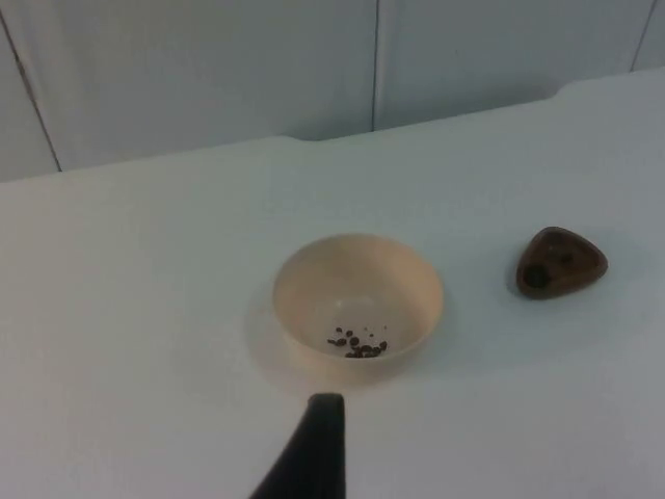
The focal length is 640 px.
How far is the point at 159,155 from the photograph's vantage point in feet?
2.589

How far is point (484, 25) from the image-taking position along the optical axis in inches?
31.83

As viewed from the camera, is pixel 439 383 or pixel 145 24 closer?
pixel 439 383

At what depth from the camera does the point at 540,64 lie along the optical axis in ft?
2.882

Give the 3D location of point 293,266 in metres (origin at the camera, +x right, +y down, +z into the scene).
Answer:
(-0.038, 0.005, 0.565)

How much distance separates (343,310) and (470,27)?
1.395 feet

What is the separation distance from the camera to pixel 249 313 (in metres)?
0.607

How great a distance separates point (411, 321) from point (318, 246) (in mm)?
112

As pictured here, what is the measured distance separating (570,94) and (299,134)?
1.266ft

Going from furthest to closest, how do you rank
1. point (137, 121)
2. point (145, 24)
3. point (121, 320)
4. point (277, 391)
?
point (137, 121) > point (145, 24) > point (121, 320) > point (277, 391)

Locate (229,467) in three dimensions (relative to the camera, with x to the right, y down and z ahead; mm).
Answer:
(-83, 160, 496)

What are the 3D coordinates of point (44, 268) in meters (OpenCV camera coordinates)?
(-0.296, 0.008, 0.650)

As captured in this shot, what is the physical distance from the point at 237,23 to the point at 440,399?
1.505 feet

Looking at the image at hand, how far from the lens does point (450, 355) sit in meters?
0.572

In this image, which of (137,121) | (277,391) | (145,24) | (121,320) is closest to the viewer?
(277,391)

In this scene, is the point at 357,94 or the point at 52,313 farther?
the point at 357,94

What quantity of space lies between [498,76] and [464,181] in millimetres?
205

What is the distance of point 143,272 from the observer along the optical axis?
0.645 meters

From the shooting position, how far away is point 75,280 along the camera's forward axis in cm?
63.8

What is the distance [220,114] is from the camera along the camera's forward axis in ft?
2.548

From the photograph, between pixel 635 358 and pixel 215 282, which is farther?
pixel 215 282

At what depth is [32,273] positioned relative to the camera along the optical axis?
0.645 m

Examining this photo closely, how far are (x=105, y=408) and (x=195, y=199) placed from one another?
27.7 cm
